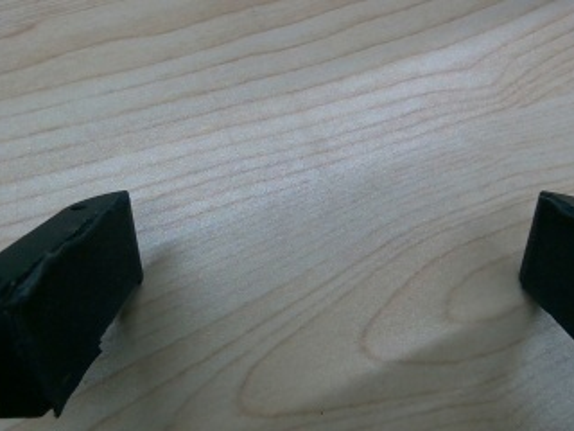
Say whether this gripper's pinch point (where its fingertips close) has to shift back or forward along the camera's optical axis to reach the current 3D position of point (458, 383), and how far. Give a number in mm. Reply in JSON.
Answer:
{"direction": "back", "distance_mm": 24}

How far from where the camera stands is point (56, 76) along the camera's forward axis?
0.123m

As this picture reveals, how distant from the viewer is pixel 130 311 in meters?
0.095

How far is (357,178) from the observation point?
109mm

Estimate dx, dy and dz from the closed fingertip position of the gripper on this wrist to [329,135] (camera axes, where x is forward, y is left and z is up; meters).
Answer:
(0.002, 0.002, 0.030)

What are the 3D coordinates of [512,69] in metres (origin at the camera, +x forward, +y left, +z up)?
(0.124, -0.074, 0.048)

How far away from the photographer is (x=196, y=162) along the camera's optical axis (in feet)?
0.365

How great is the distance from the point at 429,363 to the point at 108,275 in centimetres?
7.3

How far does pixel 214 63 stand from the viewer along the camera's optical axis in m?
0.125

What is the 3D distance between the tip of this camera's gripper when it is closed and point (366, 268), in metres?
0.016

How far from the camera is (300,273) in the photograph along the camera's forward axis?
3.88 inches

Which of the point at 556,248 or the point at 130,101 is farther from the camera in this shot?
the point at 130,101

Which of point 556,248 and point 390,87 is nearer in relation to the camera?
point 556,248

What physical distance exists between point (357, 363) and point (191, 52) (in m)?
0.106

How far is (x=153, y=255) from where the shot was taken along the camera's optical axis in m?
0.101

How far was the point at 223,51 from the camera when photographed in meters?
0.127

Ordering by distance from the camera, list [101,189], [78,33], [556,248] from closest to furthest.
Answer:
[556,248]
[101,189]
[78,33]

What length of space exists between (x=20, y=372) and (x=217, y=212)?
5.8 cm

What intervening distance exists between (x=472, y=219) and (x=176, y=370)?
85 mm

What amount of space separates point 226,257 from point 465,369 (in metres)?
0.064

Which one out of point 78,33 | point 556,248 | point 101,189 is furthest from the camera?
point 78,33

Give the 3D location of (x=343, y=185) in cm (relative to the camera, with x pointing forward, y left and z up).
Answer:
(10.8, -1.6, 0.8)

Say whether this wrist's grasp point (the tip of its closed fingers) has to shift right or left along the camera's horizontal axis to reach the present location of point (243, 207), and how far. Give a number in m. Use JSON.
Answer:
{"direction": "left", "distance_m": 0.027}

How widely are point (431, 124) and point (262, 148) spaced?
0.051 m

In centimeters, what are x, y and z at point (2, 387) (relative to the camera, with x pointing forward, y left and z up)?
(5.6, 4.0, -2.4)

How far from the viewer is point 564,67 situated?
12.5 cm

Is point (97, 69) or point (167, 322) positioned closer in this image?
point (167, 322)
